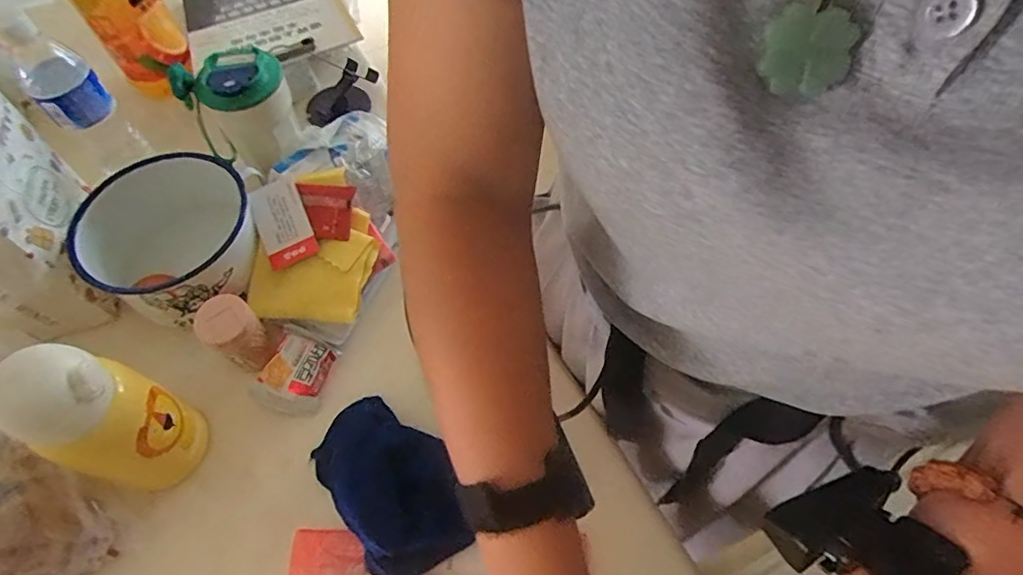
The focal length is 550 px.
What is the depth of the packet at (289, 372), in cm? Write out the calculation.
Edges: (308, 336), (279, 411)
True size ≈ 8.1 cm
Size in pixels = √((308 − 279)² + (411 − 336)²) = 80 px
Depth = focal length × true size ÷ size in pixels = 550 × 8.1 ÷ 80 = 55.7 cm
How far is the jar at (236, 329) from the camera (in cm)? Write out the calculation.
Edges: (201, 306), (273, 356)
True size ≈ 8.7 cm
Size in pixels = √((273 − 201)² + (356 − 306)²) = 88 px
Depth = focal length × true size ÷ size in pixels = 550 × 8.7 ÷ 88 = 54.4 cm
